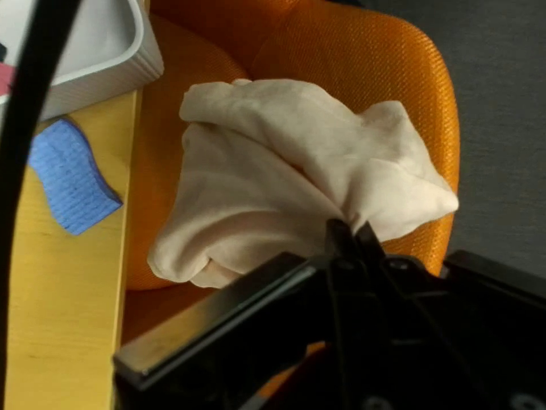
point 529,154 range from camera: 1.3 m
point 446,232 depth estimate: 0.5 m
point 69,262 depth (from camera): 0.5 m
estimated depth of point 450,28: 1.3 m
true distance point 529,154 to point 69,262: 1.4 m
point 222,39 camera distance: 0.7 m
